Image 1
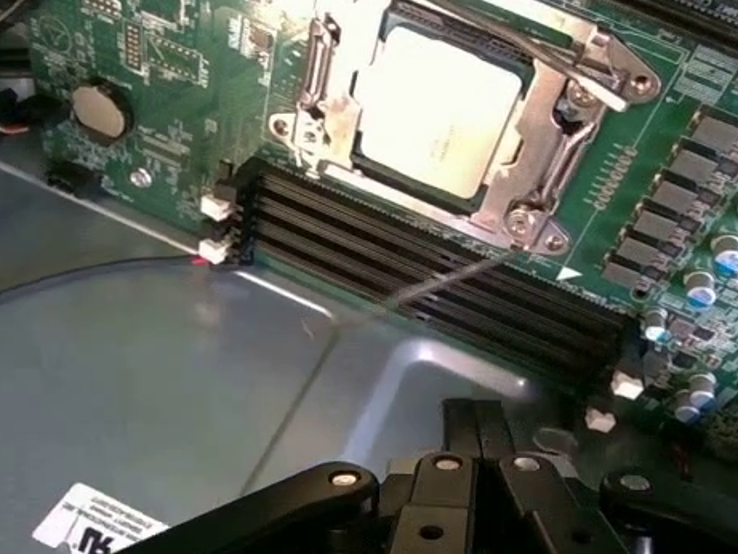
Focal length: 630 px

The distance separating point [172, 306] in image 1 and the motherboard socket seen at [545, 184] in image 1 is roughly 13.4 centimeters.
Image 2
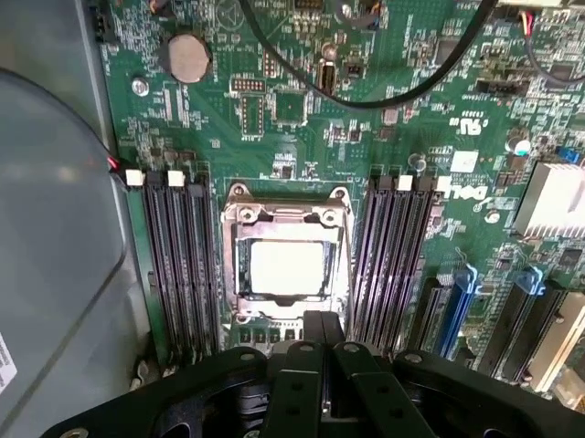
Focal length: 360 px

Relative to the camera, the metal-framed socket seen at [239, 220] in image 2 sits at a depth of 20.3 centimeters.
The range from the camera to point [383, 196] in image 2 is 18.8 centimeters.
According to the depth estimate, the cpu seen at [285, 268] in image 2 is 21.6 centimeters from the camera.
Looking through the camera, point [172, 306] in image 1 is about 22.7 centimeters away.
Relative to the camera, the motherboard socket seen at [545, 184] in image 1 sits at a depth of 17.5 centimeters.
